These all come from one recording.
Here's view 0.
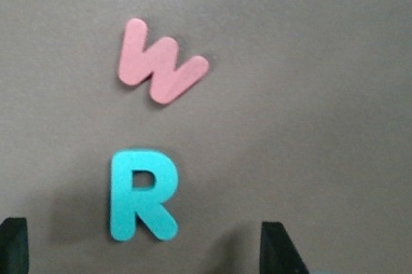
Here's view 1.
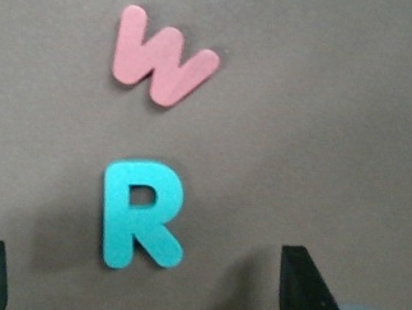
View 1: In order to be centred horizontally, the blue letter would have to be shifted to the right.
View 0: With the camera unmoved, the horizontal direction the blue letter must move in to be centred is right.
